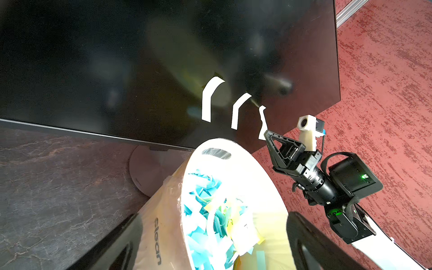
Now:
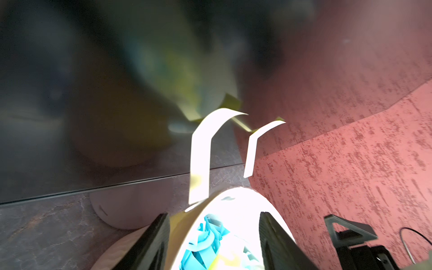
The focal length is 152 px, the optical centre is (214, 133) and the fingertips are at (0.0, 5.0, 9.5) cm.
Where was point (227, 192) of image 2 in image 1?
[215, 142]
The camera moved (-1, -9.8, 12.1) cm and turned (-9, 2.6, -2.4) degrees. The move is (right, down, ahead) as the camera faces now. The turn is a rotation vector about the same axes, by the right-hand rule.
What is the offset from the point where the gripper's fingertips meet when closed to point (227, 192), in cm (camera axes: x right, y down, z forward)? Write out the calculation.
In image 1: (215, 142)
Lens distortion: small
With the camera's turn undone = (215, 142) rotated by (9, -2.6, 2.4) degrees = (208, 118)
Parallax in y = 118 − 192 = -74 px
Pixels from centre = 118 − 133 = -15 px
Depth = (focal length × move down − pixels from centre × move ahead) / parallax = (152 × (-9.8) − (-15) × 12.1) / (-74) = (-1489.6 − (-181.5)) / (-74) = -1308.1 / (-74) = 17.7 cm
Right of the camera ≈ 1.5 cm
Down from the camera ≈ 6.4 cm
From the fingertips = (right, down, depth) − fingertips = (1.5, 6.4, 17.7) − (0.0, 5.0, 9.5) = (1.5, 1.4, 8.2) cm
Would the fingertips close on that exact spot? no
